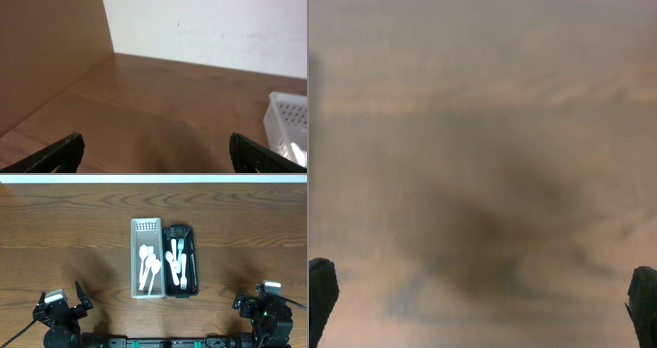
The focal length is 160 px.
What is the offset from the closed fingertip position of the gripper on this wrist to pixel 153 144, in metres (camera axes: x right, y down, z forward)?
(-0.003, 0.112, 0.297)

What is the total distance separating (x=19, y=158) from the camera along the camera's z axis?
38.0cm

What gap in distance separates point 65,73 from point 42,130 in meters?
0.233

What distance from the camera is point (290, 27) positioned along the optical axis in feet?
1.640

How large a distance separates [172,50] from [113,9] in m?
0.320

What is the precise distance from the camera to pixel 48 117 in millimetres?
485

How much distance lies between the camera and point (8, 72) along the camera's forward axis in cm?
43.1

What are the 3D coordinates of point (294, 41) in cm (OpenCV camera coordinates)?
(46.9, -15.3, 51.7)

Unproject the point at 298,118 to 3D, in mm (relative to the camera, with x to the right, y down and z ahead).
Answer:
(369, 82, 397)

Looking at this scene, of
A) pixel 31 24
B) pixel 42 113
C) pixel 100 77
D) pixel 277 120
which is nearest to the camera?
pixel 277 120

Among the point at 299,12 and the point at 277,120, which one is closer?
the point at 277,120

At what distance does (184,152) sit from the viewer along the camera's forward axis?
14.60 inches

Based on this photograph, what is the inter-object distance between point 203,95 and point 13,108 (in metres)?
0.591

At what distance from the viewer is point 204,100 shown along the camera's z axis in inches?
20.09

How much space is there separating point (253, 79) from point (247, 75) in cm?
3.0

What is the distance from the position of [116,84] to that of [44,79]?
0.243 m

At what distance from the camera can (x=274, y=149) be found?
34.0cm

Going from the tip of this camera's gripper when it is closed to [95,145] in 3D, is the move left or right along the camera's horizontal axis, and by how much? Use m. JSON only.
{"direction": "left", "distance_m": 0.151}

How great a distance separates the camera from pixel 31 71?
1.587ft

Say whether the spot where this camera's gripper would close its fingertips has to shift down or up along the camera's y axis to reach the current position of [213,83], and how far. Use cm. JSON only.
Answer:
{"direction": "up", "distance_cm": 4.4}

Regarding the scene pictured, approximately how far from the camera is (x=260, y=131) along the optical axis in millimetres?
404

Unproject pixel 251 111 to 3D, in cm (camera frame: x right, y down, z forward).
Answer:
(28.7, 7.4, 46.0)

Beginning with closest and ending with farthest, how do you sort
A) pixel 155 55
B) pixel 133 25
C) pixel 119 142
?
pixel 119 142
pixel 133 25
pixel 155 55

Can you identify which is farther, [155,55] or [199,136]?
[155,55]

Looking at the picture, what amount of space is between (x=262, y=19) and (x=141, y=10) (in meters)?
0.446

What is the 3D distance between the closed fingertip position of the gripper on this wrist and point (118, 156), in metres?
0.318

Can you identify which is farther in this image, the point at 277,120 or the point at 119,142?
the point at 119,142
